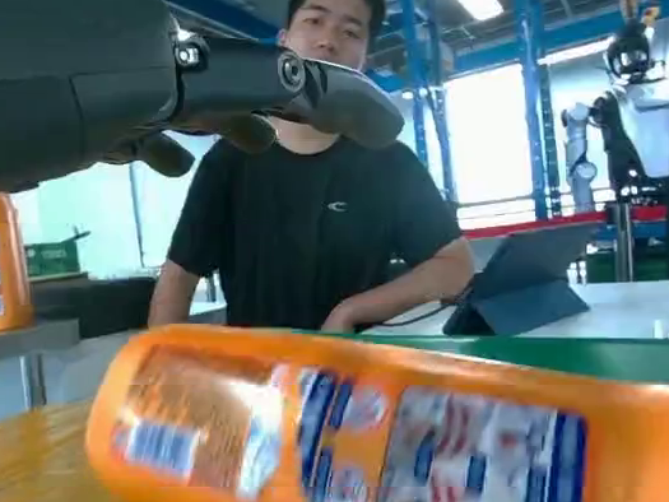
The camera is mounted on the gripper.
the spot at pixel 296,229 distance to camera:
108.7 cm
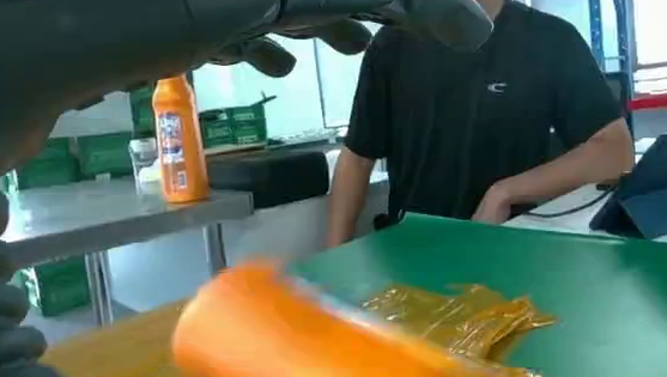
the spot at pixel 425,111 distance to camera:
106.1 cm
